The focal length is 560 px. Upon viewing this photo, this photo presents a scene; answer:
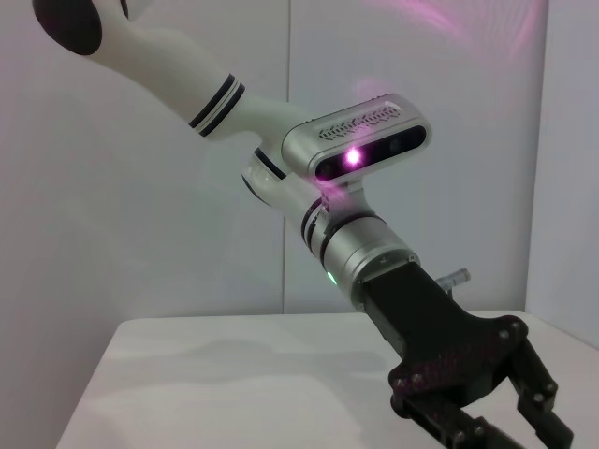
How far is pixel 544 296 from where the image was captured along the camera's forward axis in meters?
0.805

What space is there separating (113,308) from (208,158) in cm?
23.1

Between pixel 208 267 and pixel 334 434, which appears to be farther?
pixel 208 267

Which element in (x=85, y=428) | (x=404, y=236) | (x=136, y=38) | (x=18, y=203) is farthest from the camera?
(x=404, y=236)

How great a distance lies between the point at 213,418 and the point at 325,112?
42.0cm

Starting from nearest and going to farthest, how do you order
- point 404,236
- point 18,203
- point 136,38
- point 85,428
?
1. point 136,38
2. point 85,428
3. point 18,203
4. point 404,236

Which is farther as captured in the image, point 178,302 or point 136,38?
point 178,302

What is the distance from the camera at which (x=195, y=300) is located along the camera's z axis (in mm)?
770

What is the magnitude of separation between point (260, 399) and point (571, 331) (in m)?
0.440

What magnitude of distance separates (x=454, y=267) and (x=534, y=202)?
14.6 centimetres

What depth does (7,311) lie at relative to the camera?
0.714 m

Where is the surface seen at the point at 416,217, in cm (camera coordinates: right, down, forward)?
(15.7, -1.3, 80.9)

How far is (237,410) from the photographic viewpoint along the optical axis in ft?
1.719

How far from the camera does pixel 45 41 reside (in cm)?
67.2

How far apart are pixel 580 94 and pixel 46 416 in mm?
801

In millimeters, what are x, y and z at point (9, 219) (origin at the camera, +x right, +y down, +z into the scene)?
(-360, -9, 697)

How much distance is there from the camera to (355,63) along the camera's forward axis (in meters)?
0.747

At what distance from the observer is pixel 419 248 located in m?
0.820

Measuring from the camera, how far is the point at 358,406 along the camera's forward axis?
21.41 inches

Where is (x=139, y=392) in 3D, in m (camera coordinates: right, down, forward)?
(-0.160, 0.160, 0.550)

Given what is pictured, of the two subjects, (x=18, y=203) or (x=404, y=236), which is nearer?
(x=18, y=203)

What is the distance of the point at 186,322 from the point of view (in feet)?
2.458

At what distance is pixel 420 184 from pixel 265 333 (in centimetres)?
29.9
